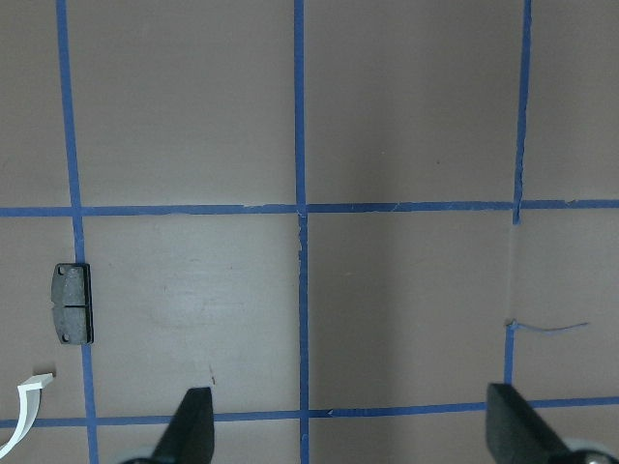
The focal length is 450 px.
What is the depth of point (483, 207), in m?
0.501
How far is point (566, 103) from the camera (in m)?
0.492
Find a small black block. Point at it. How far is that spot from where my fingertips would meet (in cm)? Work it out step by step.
Where the fingertips would meet: pixel (346, 394), depth ~ 16.0 cm
Small black block: pixel (73, 303), depth ~ 48.1 cm
Ahead = object depth - fingertip depth = 48.1 - 16.0 = 32.1 cm
Right of the fingertips ~ -26.9 cm
Down from the fingertips ~ 1.7 cm
Total distance = sqrt(ahead**2 + right**2 + down**2) = sqrt(32.1**2 + (-26.9)**2 + 1.7**2) = 41.9 cm
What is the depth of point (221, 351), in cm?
50.5
